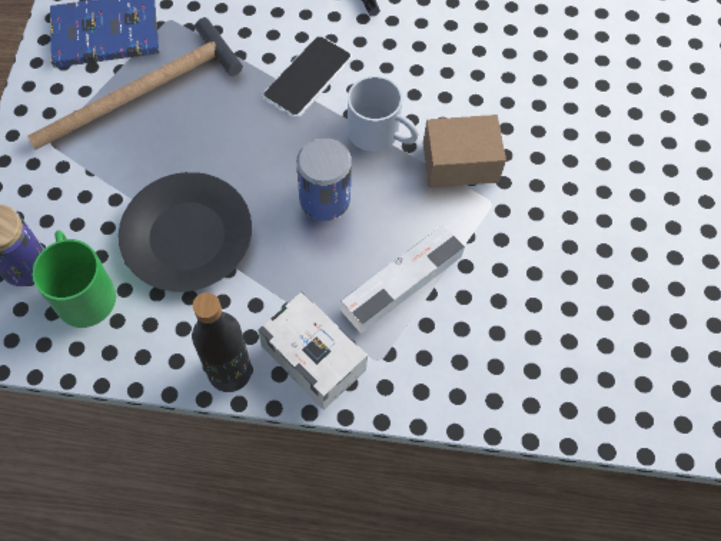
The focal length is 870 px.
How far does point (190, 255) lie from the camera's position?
1.215 metres

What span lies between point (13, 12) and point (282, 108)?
5.134 feet

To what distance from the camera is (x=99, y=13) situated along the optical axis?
1.380 m

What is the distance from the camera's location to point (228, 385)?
1112 millimetres

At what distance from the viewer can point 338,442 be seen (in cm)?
198.0

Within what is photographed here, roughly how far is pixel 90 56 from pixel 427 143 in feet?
1.816

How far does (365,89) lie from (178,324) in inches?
17.24

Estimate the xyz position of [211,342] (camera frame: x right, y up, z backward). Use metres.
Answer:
(-0.172, -0.083, -0.992)

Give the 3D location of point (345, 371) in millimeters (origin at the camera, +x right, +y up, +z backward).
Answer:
(-19, -126, -1089)

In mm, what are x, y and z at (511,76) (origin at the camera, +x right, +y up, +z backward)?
(231, 299, -1359)

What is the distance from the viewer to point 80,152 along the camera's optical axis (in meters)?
1.287

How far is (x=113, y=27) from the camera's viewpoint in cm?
136.8

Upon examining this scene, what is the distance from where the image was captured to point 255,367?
3.787 feet

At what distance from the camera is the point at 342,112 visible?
4.351ft

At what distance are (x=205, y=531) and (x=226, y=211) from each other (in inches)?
36.85

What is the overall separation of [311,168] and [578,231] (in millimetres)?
390

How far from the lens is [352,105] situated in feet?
4.216
